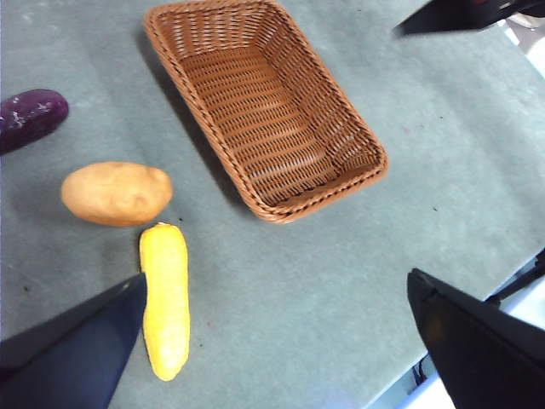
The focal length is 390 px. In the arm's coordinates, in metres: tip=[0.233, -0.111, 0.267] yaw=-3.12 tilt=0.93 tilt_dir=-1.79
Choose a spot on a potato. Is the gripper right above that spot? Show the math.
Potato: pixel (112, 193)
Spot straight below the gripper: (190, 378)
Error right in the image ≈ -0.090 m
Error up in the image ≈ 0.139 m
Image right, in the arm's axes = (cos(yaw), sin(yaw)) = (cos(-3.12), sin(-3.12)) = (-1.000, -0.022)
Image up, in the arm's axes = (-sin(yaw), cos(yaw)) = (0.022, -1.000)
Move = error right × image right + error up × image up = -0.090 × (-1.000, -0.022) + 0.139 × (0.022, -1.000) = (0.093, -0.137) m
New position = tip + move = (0.233, -0.111) + (0.093, -0.137) = (0.326, -0.248) m
Distance to move = √(0.093² + (-0.137)²) = 0.166 m
Lined up (within 0.02 m)? 0.166 ≥ 0.02, so no
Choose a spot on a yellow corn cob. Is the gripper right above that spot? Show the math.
Yellow corn cob: pixel (163, 249)
Spot straight below the gripper: (190, 378)
Error right in the image ≈ -0.040 m
Error up in the image ≈ 0.101 m
Image right, in the arm's axes = (cos(yaw), sin(yaw)) = (cos(-3.12), sin(-3.12)) = (-1.000, -0.022)
Image up, in the arm's axes = (-sin(yaw), cos(yaw)) = (0.022, -1.000)
Move = error right × image right + error up × image up = -0.040 × (-1.000, -0.022) + 0.101 × (0.022, -1.000) = (0.042, -0.100) m
New position = tip + move = (0.233, -0.111) + (0.042, -0.100) = (0.275, -0.211) m
Distance to move = √(0.042² + (-0.100)²) = 0.108 m
Lined up (within 0.02 m)? 0.108 ≥ 0.02, so no
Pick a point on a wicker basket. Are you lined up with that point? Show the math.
Wicker basket: pixel (292, 142)
Spot straight below the gripper: (190, 378)
Error right in the image ≈ 0.097 m
Error up in the image ≈ 0.282 m
Image right, in the arm's axes = (cos(yaw), sin(yaw)) = (cos(-3.12), sin(-3.12)) = (-1.000, -0.022)
Image up, in the arm's axes = (-sin(yaw), cos(yaw)) = (0.022, -1.000)
Move = error right × image right + error up × image up = 0.097 × (-1.000, -0.022) + 0.282 × (0.022, -1.000) = (-0.091, -0.284) m
New position = tip + move = (0.233, -0.111) + (-0.091, -0.284) = (0.142, -0.395) m
Distance to move = √((-0.091)² + (-0.284)²) = 0.298 m
Lined up (within 0.02 m)? 0.298 ≥ 0.02, so no
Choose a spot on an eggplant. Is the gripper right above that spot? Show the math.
Eggplant: pixel (31, 114)
Spot straight below the gripper: (190, 378)
Error right in the image ≈ -0.180 m
Error up in the image ≈ 0.222 m
Image right, in the arm's axes = (cos(yaw), sin(yaw)) = (cos(-3.12), sin(-3.12)) = (-1.000, -0.022)
Image up, in the arm's axes = (-sin(yaw), cos(yaw)) = (0.022, -1.000)
Move = error right × image right + error up × image up = -0.180 × (-1.000, -0.022) + 0.222 × (0.022, -1.000) = (0.185, -0.218) m
New position = tip + move = (0.233, -0.111) + (0.185, -0.218) = (0.418, -0.329) m
Distance to move = √(0.185² + (-0.218)²) = 0.286 m
Lined up (within 0.02 m)? 0.286 ≥ 0.02, so no
